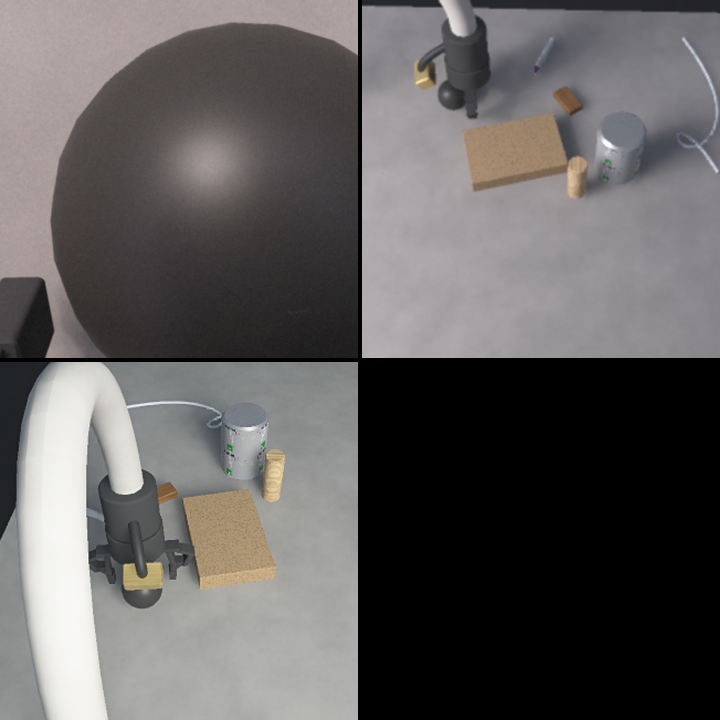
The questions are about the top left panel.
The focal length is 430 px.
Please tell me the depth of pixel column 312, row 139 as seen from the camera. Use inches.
Somewhere near 1.6 inches.
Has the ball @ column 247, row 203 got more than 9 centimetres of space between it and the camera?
Nope
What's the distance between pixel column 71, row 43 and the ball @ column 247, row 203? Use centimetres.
Somewhere around 6.1 centimetres.
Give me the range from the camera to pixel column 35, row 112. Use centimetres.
Estimated at 9.0 centimetres.
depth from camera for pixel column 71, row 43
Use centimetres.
Pixel column 71, row 43 sits about 8.5 centimetres away.
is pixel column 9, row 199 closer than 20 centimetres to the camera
Yep
